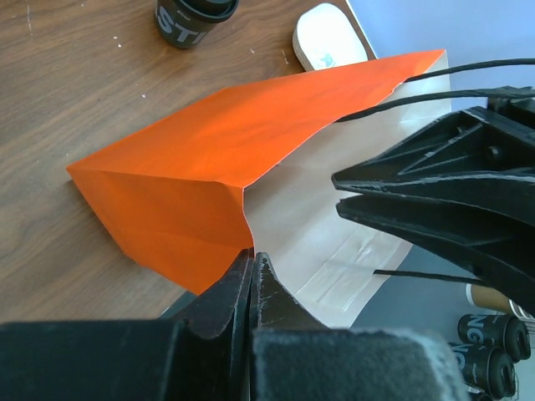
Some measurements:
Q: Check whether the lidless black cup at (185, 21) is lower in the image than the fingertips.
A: no
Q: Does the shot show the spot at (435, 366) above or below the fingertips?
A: below
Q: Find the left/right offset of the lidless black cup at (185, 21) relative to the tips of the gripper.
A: left: 8.8 cm
